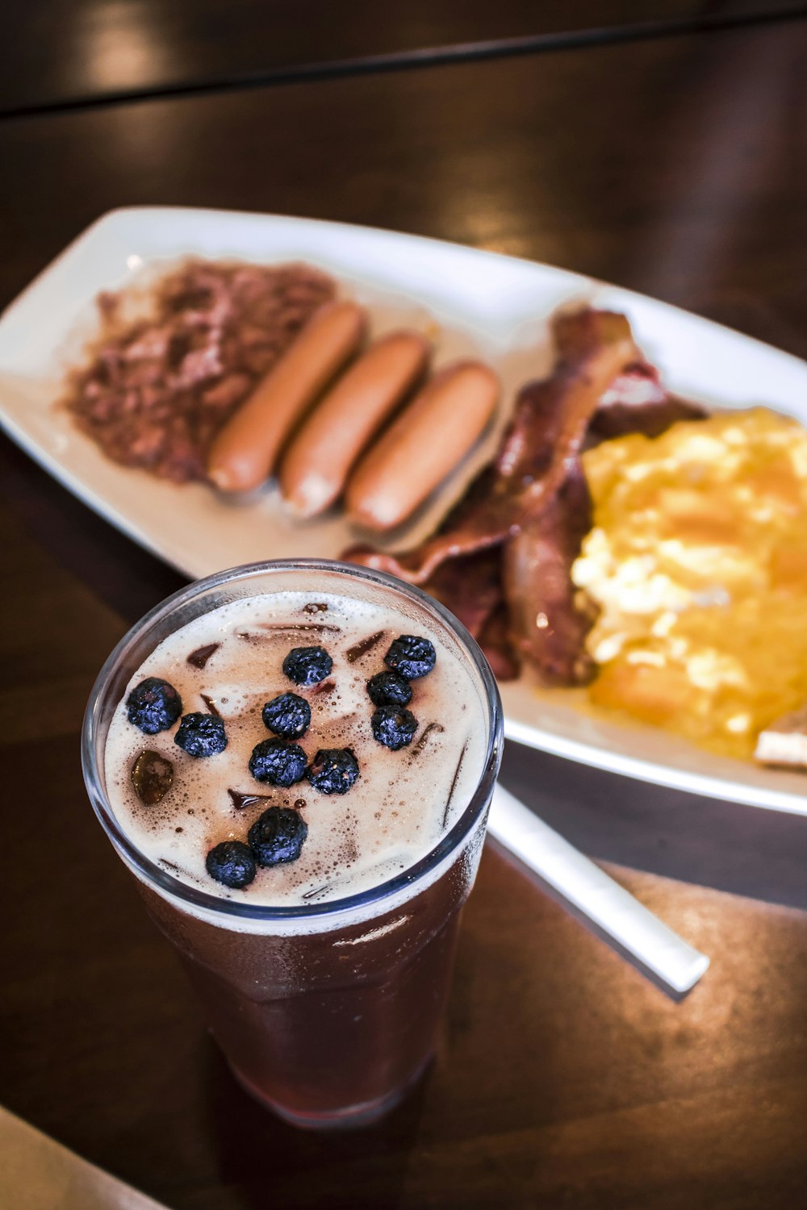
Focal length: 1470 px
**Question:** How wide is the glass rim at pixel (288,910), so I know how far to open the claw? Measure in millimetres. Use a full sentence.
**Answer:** The width of the glass rim at pixel (288,910) is 86 mm.

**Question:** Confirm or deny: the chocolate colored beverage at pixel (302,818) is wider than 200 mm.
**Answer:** No

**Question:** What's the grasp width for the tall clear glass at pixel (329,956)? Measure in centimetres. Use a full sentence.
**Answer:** The breadth of the tall clear glass at pixel (329,956) is about 7.2 cm.

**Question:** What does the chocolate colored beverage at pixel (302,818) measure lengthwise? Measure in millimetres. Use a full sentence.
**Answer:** Judging from the image, the chocolate colored beverage at pixel (302,818) is about 122 mm long.

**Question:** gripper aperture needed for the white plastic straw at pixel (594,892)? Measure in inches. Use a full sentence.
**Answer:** For the white plastic straw at pixel (594,892), the width is 0.5 in.

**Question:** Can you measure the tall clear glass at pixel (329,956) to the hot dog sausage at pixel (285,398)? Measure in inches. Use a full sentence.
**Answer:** The actual distance between the tall clear glass at pixel (329,956) and the hot dog sausage at pixel (285,398) is close to 10.7 in.

